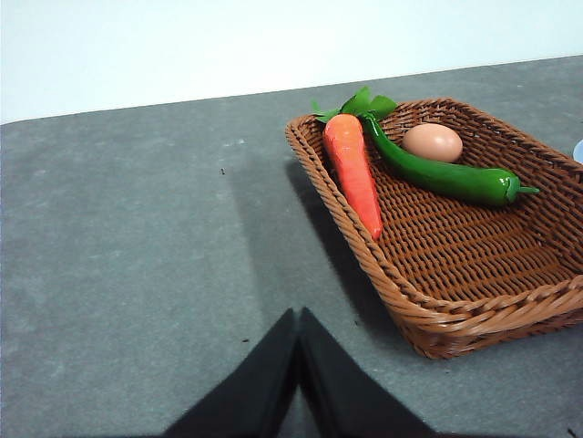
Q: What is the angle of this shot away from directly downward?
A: 56°
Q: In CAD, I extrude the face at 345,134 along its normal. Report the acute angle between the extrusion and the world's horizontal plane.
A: 66°
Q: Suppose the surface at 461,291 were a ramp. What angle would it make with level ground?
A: 1°
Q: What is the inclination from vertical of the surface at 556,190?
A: 28°
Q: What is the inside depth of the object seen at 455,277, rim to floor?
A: 5.5 centimetres
